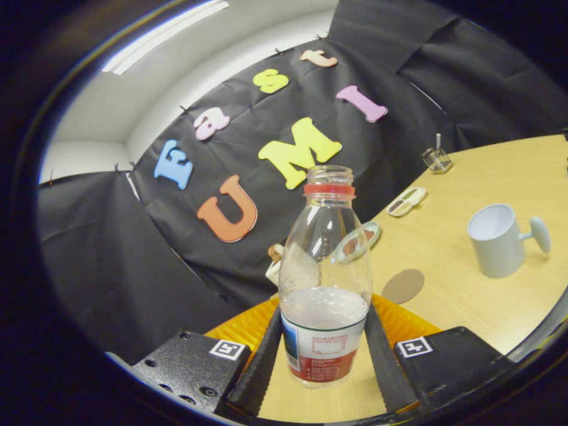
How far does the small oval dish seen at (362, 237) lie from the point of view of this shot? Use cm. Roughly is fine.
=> About 10cm.
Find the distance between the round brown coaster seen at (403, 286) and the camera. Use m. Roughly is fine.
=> About 0.31m.
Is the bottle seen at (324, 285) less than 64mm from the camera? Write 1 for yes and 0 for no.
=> 0
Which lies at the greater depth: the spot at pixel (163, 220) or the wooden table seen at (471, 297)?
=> The spot at pixel (163, 220).
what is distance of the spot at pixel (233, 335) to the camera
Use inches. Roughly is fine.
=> About 3in.
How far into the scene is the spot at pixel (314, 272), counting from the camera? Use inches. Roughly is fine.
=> About 4in.
